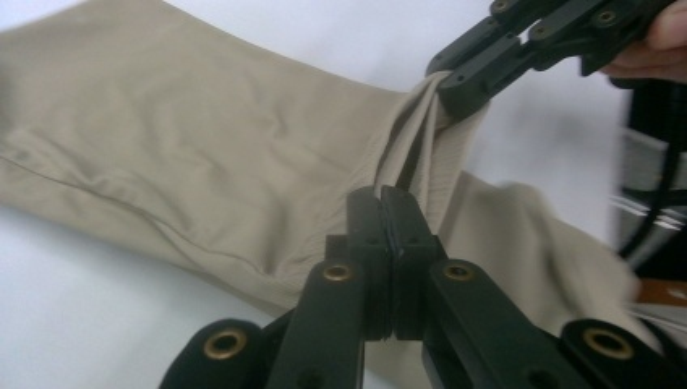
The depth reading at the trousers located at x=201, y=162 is 205 millimetres.
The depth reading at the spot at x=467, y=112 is 165 millimetres.
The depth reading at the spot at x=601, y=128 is 283 millimetres.
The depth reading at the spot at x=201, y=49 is 263 millimetres.
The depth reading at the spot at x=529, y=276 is 191 millimetres.
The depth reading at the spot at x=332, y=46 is 290 millimetres.
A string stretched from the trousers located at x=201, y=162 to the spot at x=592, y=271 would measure 228 millimetres.
